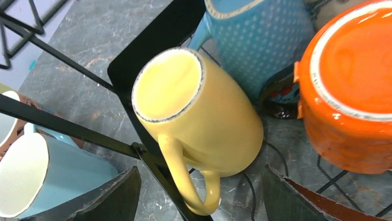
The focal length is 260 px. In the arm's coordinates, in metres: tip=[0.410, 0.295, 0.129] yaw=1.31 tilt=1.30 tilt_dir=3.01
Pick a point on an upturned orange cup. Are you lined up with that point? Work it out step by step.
Upturned orange cup: pixel (379, 82)
Where the gripper would land if lowered vertically: (252, 201)
Error right in the image ~ 0.098 m
Error up in the image ~ 0.036 m
Image right, in the arm's axes = (cos(yaw), sin(yaw)) = (cos(1.31), sin(1.31)) = (0.258, 0.966)
Image up, in the arm's axes = (-sin(yaw), cos(yaw)) = (-0.966, 0.258)
Move = error right * image right + error up * image up = 0.098 * (0.258, 0.966) + 0.036 * (-0.966, 0.258) = (-0.009, 0.104) m
Goal = tip + move = (0.410, 0.295) + (-0.009, 0.104) = (0.401, 0.399) m
Length of the move = sqrt((-0.009)**2 + 0.104**2) = 0.104 m
Lined up (within 0.02 m)? 0.104 >= 0.02, so no
